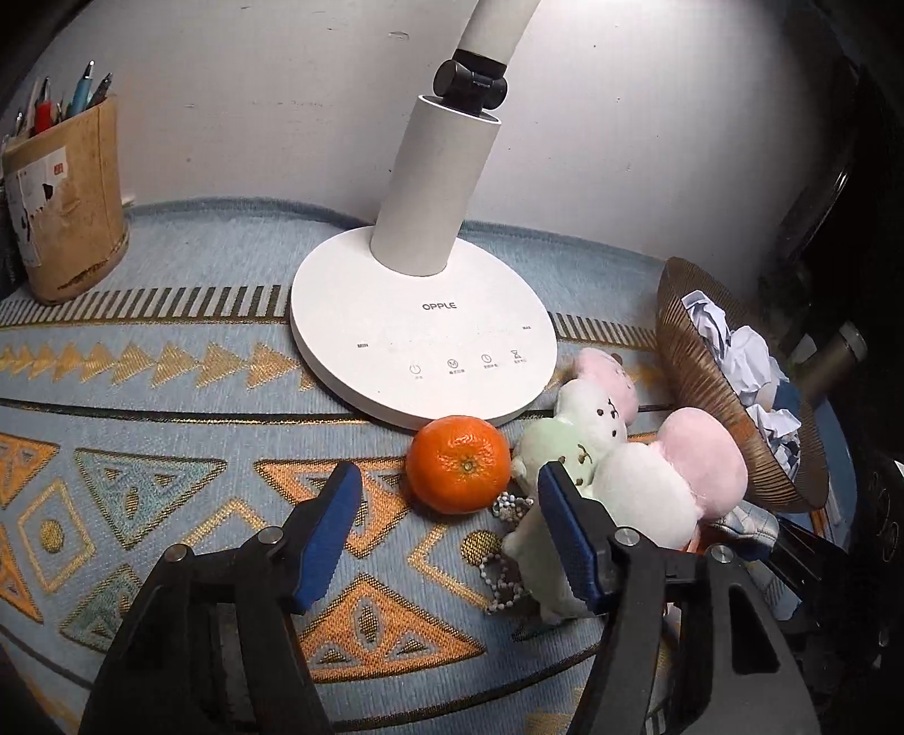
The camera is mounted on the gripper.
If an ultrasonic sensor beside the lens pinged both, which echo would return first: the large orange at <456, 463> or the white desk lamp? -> The large orange.
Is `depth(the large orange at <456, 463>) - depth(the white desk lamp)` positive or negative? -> Negative.
